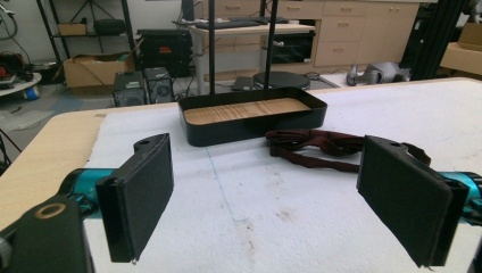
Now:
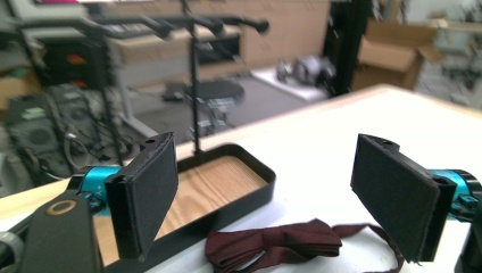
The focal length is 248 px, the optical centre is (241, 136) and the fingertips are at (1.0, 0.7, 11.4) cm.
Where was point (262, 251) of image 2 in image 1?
[308, 138]
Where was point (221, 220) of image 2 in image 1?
[279, 127]
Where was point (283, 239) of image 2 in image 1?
[326, 135]
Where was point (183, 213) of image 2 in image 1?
[246, 115]
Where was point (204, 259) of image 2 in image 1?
[264, 145]
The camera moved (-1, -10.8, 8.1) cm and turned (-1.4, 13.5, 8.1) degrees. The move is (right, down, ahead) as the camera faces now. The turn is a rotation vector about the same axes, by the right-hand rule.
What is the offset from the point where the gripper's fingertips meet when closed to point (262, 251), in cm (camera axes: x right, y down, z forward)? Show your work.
In image 1: (308, 138)
Lens distortion: small
Without the rotation = (308, 138) rotated by (1.4, -13.5, -8.1) degrees = (247, 127)
Disparity in y = 127 - 251 = -124 px
Pixels from centre = 127 - 136 = -9 px
Depth = (focal length * move down - pixels from centre * move ahead) / disparity = (248 * (-10.8) - (-9) * 8.1) / (-124) = (-2678.4 - (-72.9)) / (-124) = -2605.5 / (-124) = 21.0 cm
Right of the camera = (x - centre x) * depth / focal length = (262 - 241) * 21.0 / 248 = 1.8 cm
Down from the camera = (y - centre y) * depth / focal length = (251 - 136) * 21.0 / 248 = 9.7 cm
Offset = (right, down, depth) - fingertips = (1.8, 9.7, 21.0) - (1.0, 0.7, 11.4) = (0.8, 9.0, 9.6) cm
Between the fingers? no
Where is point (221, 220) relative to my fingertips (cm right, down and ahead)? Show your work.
In image 1: (279, 127)
Lens distortion: small
Without the rotation = (279, 127) rotated by (1.4, -13.5, -8.1) degrees = (218, 120)
Disparity in y = 120 - 220 = -100 px
Pixels from centre = 120 - 136 = -16 px
Depth = (focal length * move down - pixels from centre * move ahead) / disparity = (248 * (-10.8) - (-16) * 8.1) / (-100) = (-2678.4 - (-129.6)) / (-100) = -2548.8 / (-100) = 25.5 cm
Right of the camera = (x - centre x) * depth / focal length = (221 - 241) * 25.5 / 248 = -2.1 cm
Down from the camera = (y - centre y) * depth / focal length = (220 - 136) * 25.5 / 248 = 8.6 cm
Offset = (right, down, depth) - fingertips = (-2.1, 8.6, 25.5) - (1.0, 0.7, 11.4) = (-3.1, 7.9, 14.1) cm
Between the fingers? no
